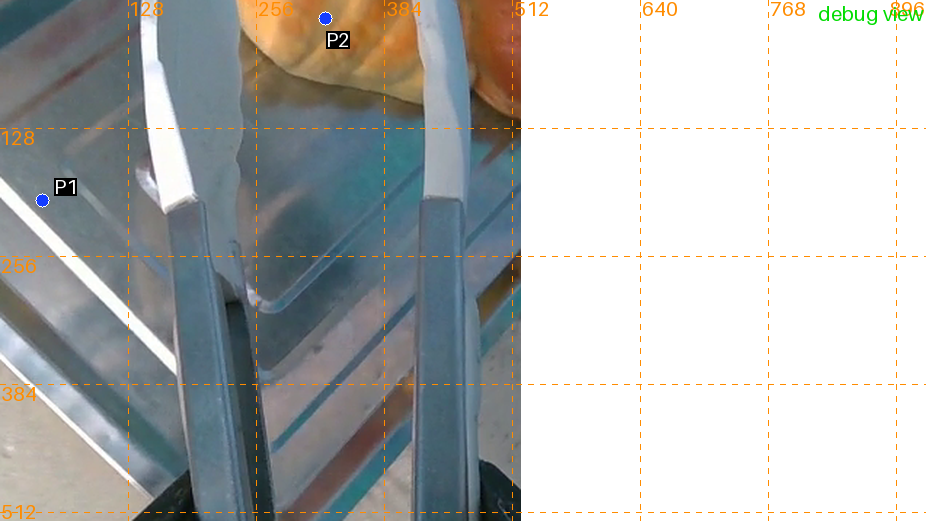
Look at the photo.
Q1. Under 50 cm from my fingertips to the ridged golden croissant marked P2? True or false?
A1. true

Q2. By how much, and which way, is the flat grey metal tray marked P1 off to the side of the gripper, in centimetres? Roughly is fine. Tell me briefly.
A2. Maybe 12 cm left.

